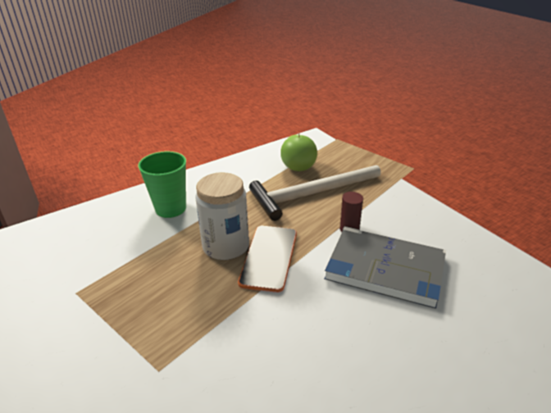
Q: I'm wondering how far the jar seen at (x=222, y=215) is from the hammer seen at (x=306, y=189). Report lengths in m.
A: About 0.246 metres.
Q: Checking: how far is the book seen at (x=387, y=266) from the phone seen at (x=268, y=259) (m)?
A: About 0.194 metres.
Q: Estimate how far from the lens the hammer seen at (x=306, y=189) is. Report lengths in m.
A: About 0.914 metres.
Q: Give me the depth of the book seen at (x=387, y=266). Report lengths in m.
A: About 0.732 metres.
